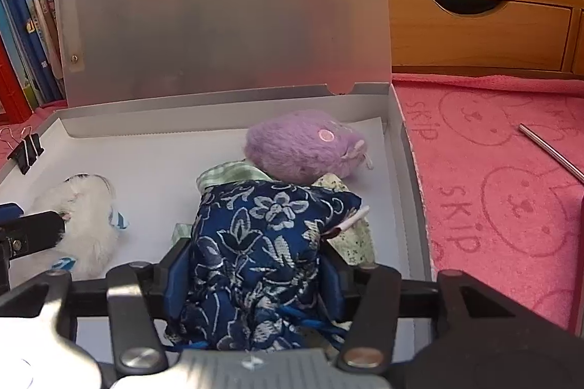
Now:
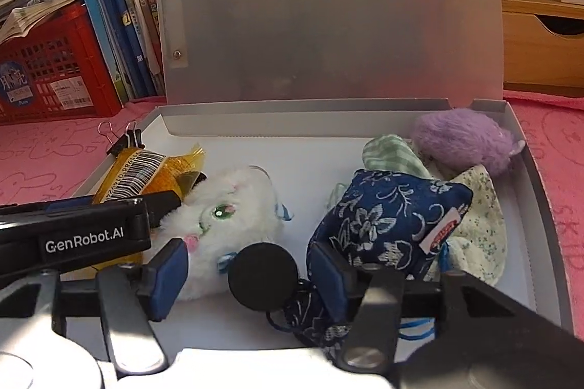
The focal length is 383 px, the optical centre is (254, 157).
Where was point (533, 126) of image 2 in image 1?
[428, 107]
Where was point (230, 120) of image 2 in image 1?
[120, 119]
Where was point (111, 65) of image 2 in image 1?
[19, 72]
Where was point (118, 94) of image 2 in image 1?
[27, 100]
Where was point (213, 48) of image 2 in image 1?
[107, 50]
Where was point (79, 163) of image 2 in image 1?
out of view
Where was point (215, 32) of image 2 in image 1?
[108, 34]
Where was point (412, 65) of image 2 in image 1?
[296, 54]
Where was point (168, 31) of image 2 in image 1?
[66, 37]
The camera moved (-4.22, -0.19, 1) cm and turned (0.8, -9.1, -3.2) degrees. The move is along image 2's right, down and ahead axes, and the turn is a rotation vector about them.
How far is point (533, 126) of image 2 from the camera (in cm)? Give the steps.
Same point in image 1: (428, 107)
Lens distortion: too large to triangulate
Estimated depth ~ 25.8 cm
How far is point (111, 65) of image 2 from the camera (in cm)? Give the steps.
Same point in image 1: (19, 72)
Lens distortion: too large to triangulate
Estimated depth ~ 41.8 cm
